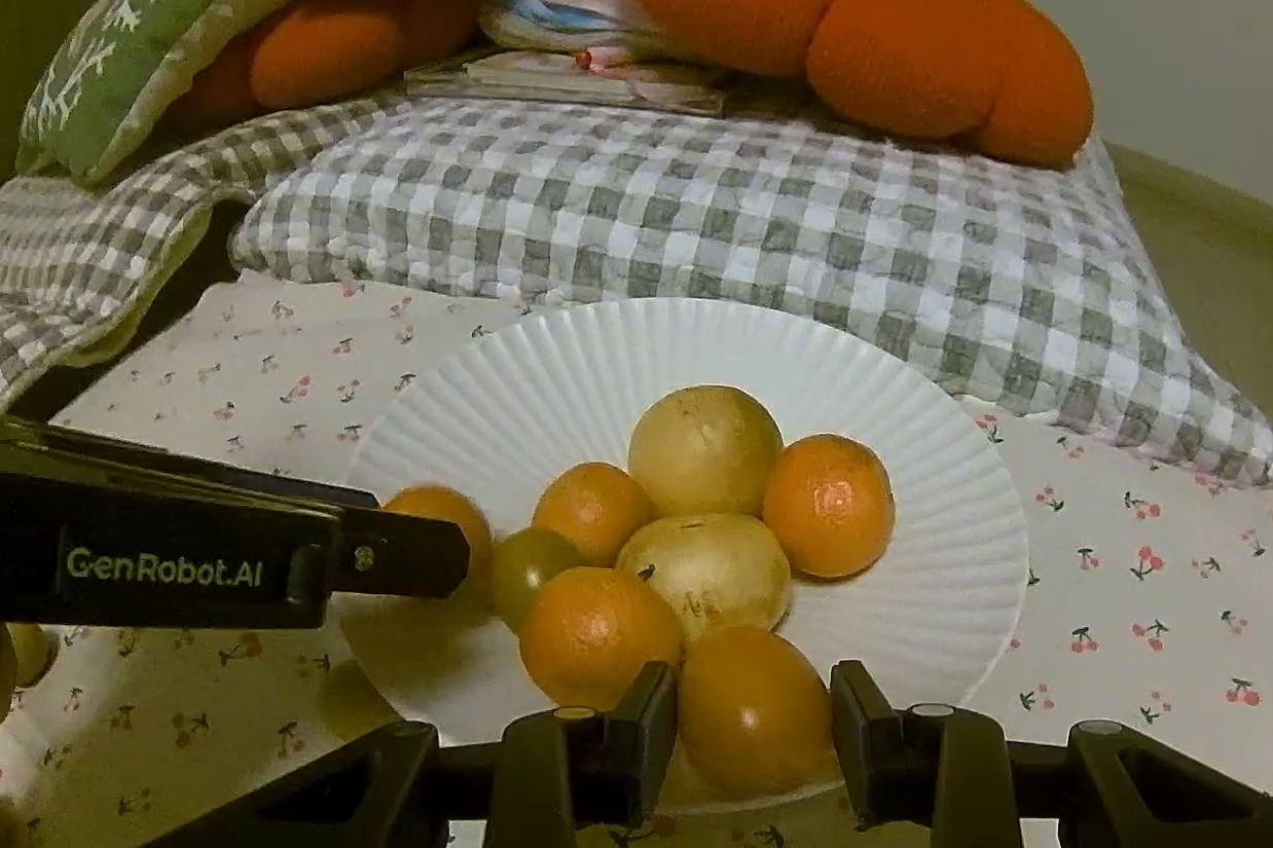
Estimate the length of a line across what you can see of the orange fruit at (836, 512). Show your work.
Real size ≈ 4.3 cm
Endpoints: (792, 444), (870, 565)
Apparent size = √((870 − 792)² + (565 − 444)²) = 144 px
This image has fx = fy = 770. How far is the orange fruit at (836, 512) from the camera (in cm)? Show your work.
Distance from the camera = focal length × real size / apparent size = 770 × 4.3 / 144 = 23.0 cm
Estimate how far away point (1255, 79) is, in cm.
154.9
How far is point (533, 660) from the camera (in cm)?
17.8
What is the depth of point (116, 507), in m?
0.07
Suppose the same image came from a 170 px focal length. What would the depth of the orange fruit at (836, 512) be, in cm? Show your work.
Distance from the camera = focal length × real size / apparent size = 170 × 4.3 / 144 = 5.1 cm
